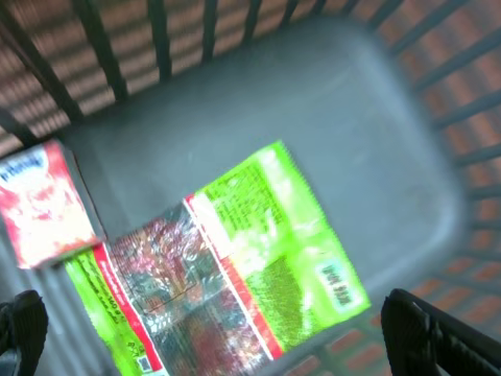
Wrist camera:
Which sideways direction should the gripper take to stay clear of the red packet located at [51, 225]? Right
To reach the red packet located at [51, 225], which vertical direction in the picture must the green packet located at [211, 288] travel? Up
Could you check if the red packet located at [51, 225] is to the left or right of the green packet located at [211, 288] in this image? Left
